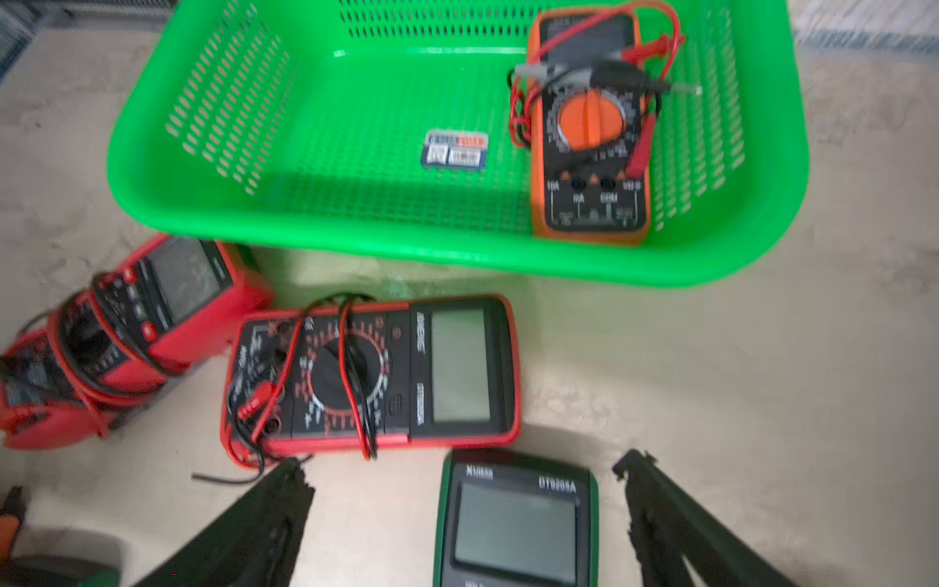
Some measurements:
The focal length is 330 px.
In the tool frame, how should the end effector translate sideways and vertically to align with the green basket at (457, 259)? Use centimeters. left by 0.4 cm, up by 3.1 cm
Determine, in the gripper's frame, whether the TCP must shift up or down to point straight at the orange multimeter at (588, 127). up
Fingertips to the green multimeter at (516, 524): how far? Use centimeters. 11.1 cm
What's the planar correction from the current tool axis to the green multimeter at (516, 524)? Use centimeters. right by 2.8 cm, down by 9.8 cm
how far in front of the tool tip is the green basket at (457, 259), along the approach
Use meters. 0.083 m
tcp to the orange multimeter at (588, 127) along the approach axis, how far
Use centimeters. 18.1 cm
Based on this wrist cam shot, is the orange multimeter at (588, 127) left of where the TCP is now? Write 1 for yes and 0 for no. 0
